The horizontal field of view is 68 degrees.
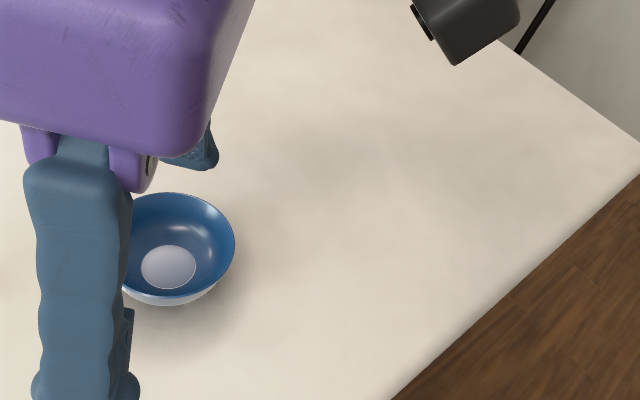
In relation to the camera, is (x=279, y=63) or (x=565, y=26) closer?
(x=279, y=63)

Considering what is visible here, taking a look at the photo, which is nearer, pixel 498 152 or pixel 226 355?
pixel 226 355

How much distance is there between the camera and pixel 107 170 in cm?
10.1

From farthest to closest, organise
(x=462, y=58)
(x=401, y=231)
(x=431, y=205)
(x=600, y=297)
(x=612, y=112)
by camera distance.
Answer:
(x=612, y=112)
(x=600, y=297)
(x=431, y=205)
(x=401, y=231)
(x=462, y=58)

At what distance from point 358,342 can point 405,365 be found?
0.053m

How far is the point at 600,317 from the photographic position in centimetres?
166.2

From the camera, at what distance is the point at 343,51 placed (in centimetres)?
84.5

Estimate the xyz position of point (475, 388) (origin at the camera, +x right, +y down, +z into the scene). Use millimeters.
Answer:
(442, 536, 1358)

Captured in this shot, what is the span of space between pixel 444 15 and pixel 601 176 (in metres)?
0.812

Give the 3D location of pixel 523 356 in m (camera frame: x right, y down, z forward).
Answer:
(0.627, 0.483, 1.472)

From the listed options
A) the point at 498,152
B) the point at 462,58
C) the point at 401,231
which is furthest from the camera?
the point at 498,152

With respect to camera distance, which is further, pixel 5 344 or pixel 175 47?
pixel 5 344

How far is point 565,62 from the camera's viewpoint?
2590 mm

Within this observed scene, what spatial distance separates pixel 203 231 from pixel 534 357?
4.395 feet

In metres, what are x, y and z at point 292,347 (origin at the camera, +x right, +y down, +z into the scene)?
(-0.027, 0.142, 0.460)

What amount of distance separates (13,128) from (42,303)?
51.9 centimetres

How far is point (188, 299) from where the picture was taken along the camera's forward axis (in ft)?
1.397

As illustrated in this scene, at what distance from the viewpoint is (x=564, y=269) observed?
5.813 feet

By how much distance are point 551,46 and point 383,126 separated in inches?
91.88

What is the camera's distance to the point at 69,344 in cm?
12.7

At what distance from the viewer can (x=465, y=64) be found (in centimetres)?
93.3

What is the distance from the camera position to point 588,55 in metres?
2.494

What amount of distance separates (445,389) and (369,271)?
0.952 meters
